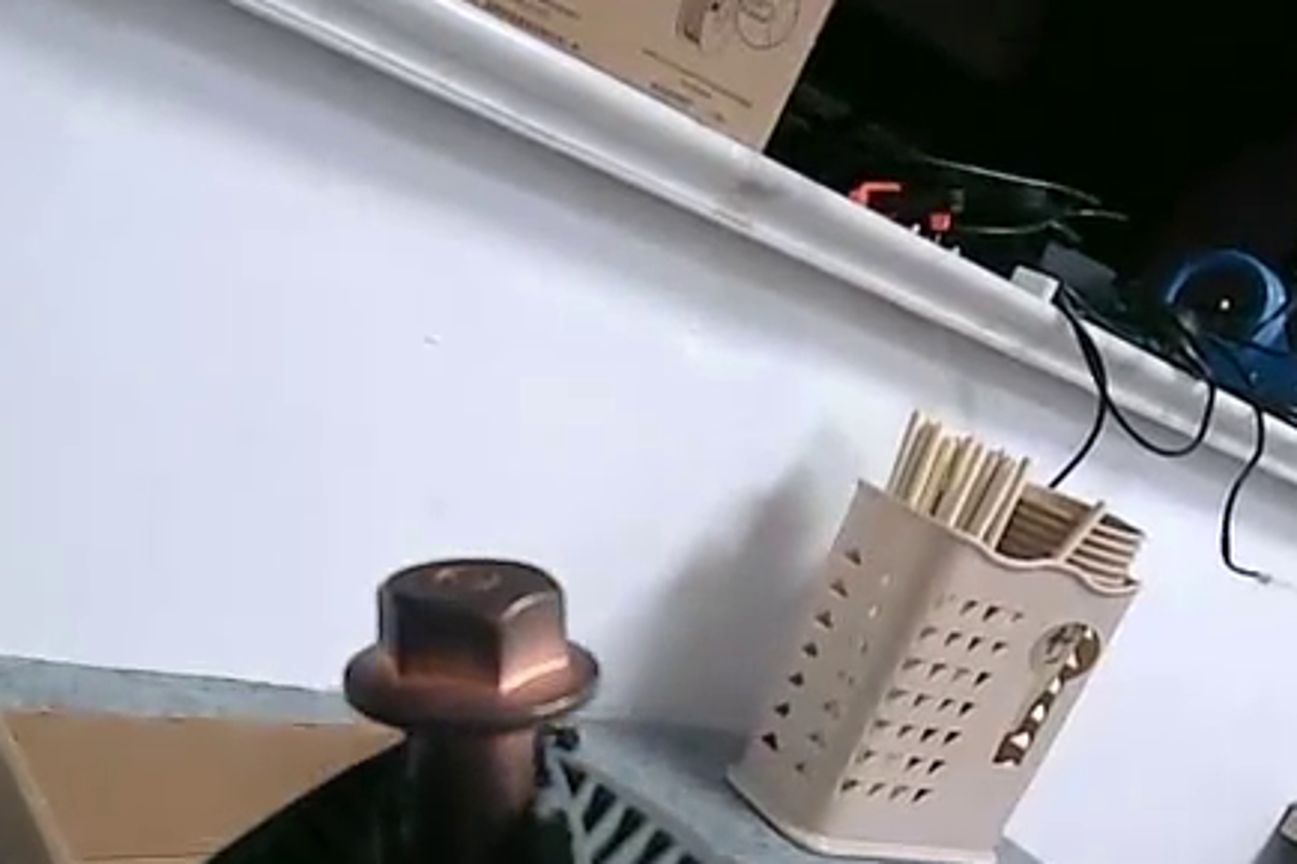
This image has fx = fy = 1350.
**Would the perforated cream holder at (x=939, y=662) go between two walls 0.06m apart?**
no

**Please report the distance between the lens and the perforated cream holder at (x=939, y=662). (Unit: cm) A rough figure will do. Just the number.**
60

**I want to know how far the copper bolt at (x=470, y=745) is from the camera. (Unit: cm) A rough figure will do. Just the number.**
12

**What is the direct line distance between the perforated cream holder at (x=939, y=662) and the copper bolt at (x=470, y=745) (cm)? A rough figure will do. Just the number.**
52

